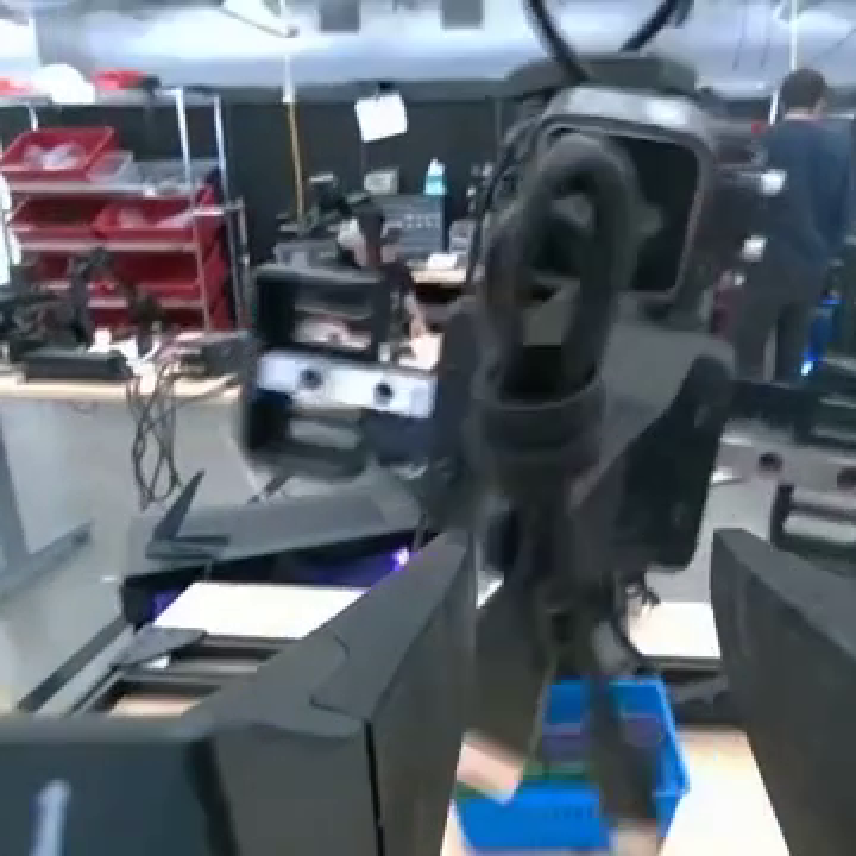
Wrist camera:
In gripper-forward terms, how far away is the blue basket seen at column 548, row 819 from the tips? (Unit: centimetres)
26.1
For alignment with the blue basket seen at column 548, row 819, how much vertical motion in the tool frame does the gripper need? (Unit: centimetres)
32.3 down
